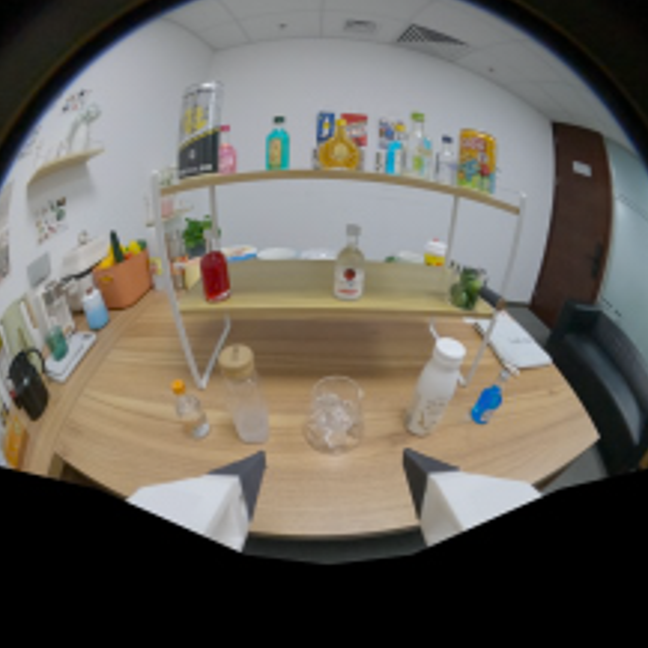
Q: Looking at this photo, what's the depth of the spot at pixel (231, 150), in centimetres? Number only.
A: 32.9
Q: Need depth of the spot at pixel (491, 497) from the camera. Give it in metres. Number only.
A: 0.059
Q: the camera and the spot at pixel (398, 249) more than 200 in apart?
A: no
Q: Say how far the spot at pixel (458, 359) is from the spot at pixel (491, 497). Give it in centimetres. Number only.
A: 23.1
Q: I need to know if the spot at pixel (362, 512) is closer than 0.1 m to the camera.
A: no
